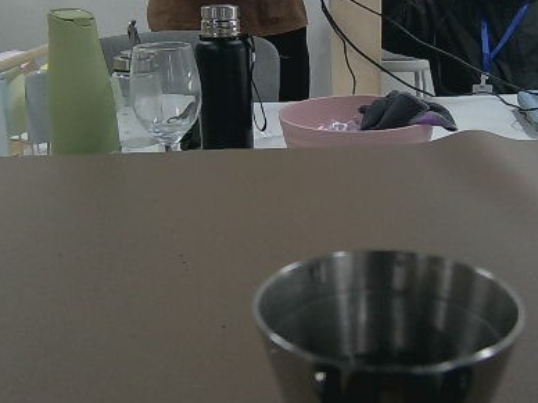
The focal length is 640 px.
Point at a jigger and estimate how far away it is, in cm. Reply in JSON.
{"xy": [352, 371], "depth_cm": 17.5}
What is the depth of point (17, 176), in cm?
56.4
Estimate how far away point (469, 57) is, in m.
1.58
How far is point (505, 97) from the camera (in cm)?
131.5
